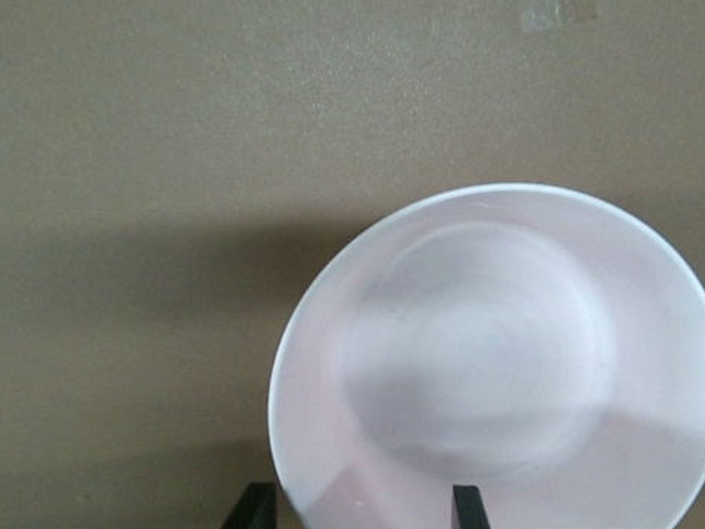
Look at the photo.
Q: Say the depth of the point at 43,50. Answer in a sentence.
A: In this image, the depth of the point at 43,50 is roughly 17.1 centimetres.
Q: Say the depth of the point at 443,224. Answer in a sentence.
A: In this image, the depth of the point at 443,224 is roughly 17.0 centimetres.
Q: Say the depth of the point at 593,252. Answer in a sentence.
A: In this image, the depth of the point at 593,252 is roughly 15.9 centimetres.
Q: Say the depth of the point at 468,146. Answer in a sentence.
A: In this image, the depth of the point at 468,146 is roughly 17.2 centimetres.
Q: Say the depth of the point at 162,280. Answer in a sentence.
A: In this image, the depth of the point at 162,280 is roughly 18.2 centimetres.
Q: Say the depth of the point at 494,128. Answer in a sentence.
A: In this image, the depth of the point at 494,128 is roughly 17.1 centimetres.
